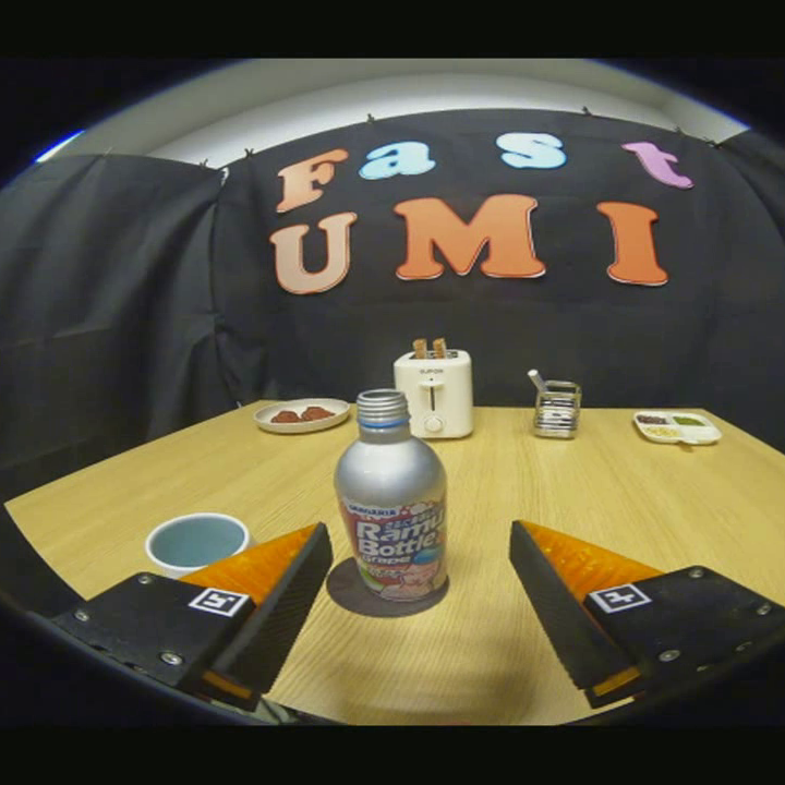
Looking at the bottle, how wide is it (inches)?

2.7

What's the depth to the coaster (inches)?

9.7

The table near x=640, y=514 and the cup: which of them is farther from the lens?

table

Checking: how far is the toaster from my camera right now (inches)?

26.0

